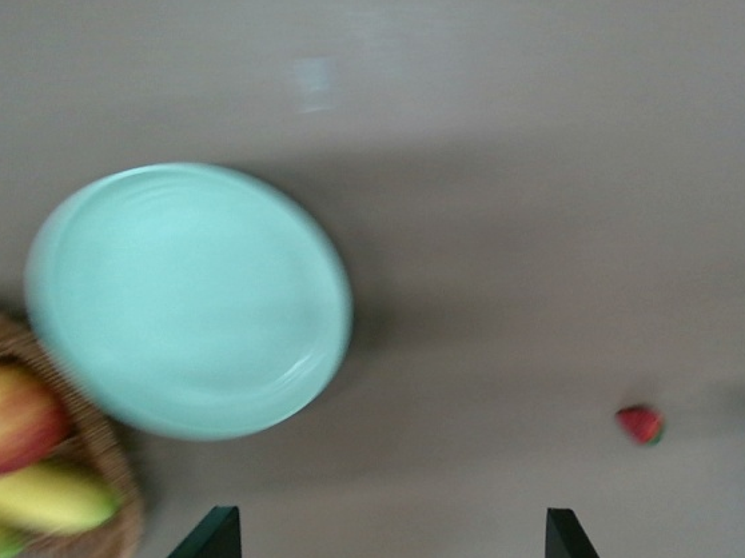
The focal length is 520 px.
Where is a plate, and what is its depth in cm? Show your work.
Pixel: (191, 298)
Edge pixels: (81, 189), (300, 408)
Size in pixels = √((300 − 81)² + (408 − 189)²) = 310 px
Actual size ≈ 19.8 cm
Depth = focal length × actual size / size in pixels = 520 × 19.8 / 310 = 33.2 cm
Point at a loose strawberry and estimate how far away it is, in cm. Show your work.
Pixel: (641, 422)
Edge pixels: (628, 407), (659, 438)
Size in pixels = √((659 − 628)² + (438 − 407)²) = 44 px
Actual size ≈ 3.6 cm
Depth = focal length × actual size / size in pixels = 520 × 3.6 / 44 = 42.5 cm
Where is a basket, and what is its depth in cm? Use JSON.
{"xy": [71, 550], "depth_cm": 43.5}
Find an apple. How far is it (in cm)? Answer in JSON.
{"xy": [18, 417], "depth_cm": 33.6}
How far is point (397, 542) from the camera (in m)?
0.486
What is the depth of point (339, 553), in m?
0.484
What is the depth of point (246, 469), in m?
0.435
